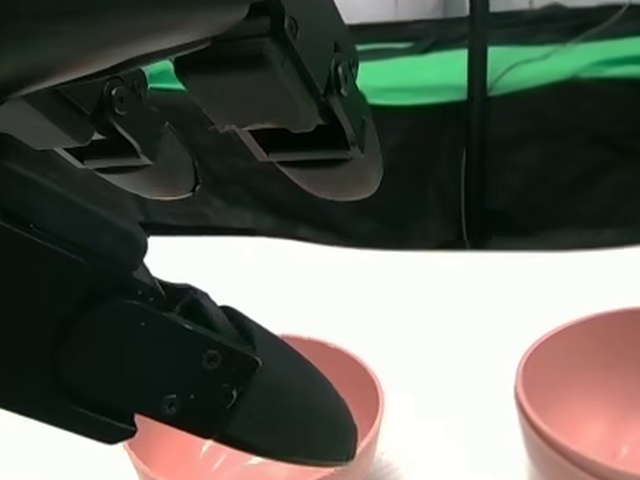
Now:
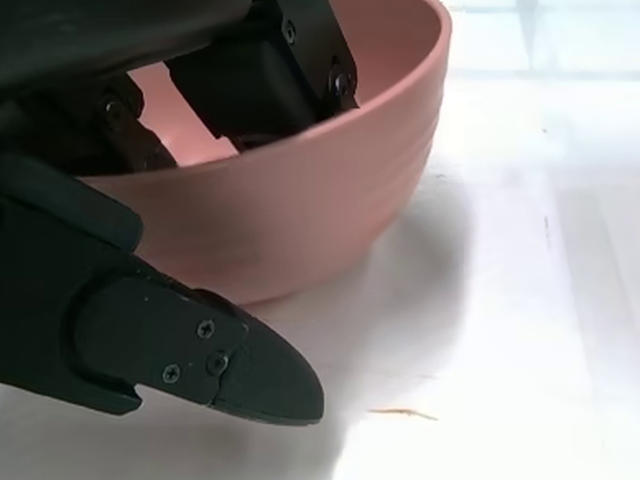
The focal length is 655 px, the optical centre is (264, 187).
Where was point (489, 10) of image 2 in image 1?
[429, 297]
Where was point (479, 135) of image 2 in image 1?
[412, 419]
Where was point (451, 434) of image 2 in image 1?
out of view
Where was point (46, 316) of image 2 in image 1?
on the gripper
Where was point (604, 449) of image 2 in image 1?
out of view
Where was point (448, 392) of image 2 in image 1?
out of view
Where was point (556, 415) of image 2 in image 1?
out of view
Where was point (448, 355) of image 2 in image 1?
out of view
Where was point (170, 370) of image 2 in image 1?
on the gripper
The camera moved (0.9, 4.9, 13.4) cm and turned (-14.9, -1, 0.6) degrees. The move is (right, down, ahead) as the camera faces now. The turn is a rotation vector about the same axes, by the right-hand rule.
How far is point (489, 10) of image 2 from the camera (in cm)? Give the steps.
In image 1: (429, 297)
Lens distortion: small
Without the rotation = (429, 297) rotated by (14.9, 1, -0.6) degrees = (440, 124)
Parallax in y = 124 - 10 = 114 px
Pixels from centre = 124 - 187 = -63 px
Depth = (focal length · move down - pixels from centre · move ahead) / parallax = (655 · 4.9 - (-63) · 13.4) / 114 = (3209.5 - (-844.2)) / 114 = 4053.7 / 114 = 35.6 cm
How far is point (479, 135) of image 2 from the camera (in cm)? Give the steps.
In image 1: (412, 419)
Lens distortion: small
Without the rotation = (412, 419) rotated by (14.9, 1, -0.6) degrees = (417, 239)
Parallax in y = 239 - 135 = 104 px
Pixels from centre = 239 - 187 = 52 px
Depth = (focal length · move down - pixels from centre · move ahead) / parallax = (655 · 4.9 - 52 · 13.4) / 104 = (3209.5 - 696.8) / 104 = 2512.7 / 104 = 24.2 cm
